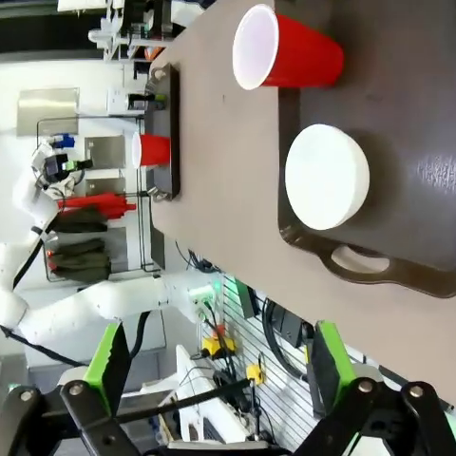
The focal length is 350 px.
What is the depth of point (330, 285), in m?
0.430
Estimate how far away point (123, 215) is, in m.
4.305
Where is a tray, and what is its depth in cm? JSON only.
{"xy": [402, 99], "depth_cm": 29.1}
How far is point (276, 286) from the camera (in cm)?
54.7
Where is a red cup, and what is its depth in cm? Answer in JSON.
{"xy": [277, 51], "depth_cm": 30.0}
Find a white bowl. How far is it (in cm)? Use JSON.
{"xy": [326, 168], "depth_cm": 34.0}
